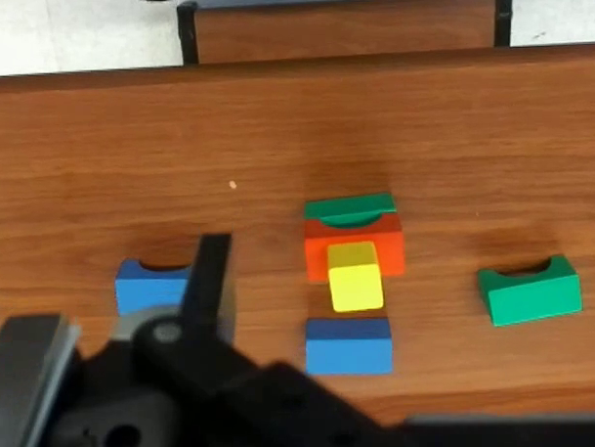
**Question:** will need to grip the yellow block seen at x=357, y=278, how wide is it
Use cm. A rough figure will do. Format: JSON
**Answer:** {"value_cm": 3}

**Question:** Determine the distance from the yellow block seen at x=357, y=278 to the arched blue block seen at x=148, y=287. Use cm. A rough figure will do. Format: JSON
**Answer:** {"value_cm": 15}

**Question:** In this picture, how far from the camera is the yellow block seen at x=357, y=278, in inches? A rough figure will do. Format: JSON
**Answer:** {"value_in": 16}

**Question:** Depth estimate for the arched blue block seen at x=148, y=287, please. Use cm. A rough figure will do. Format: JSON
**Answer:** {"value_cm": 48}

